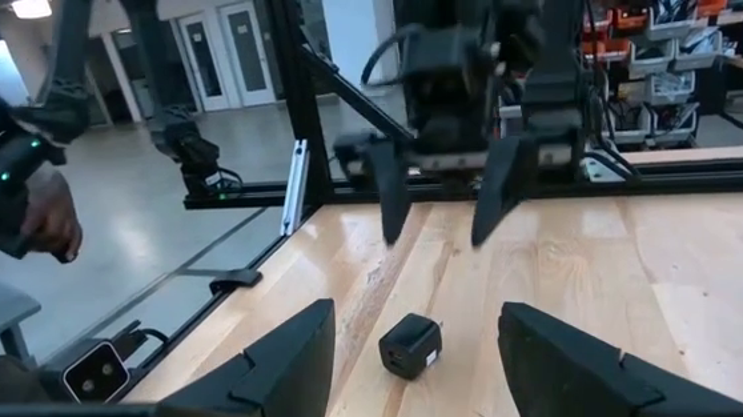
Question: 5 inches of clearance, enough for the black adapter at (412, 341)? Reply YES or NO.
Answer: YES.

